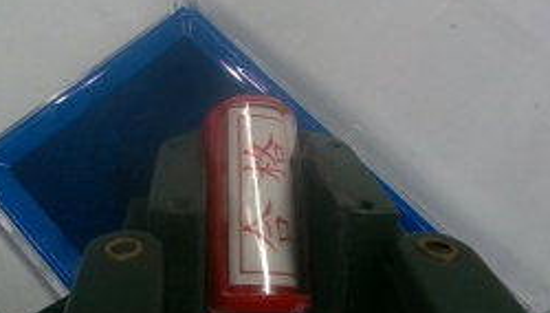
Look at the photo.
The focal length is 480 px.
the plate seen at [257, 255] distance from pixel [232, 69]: not in this picture
blue ink pad box pixel: [104, 159]
estimated depth of pixel [183, 60]: 5.7 in
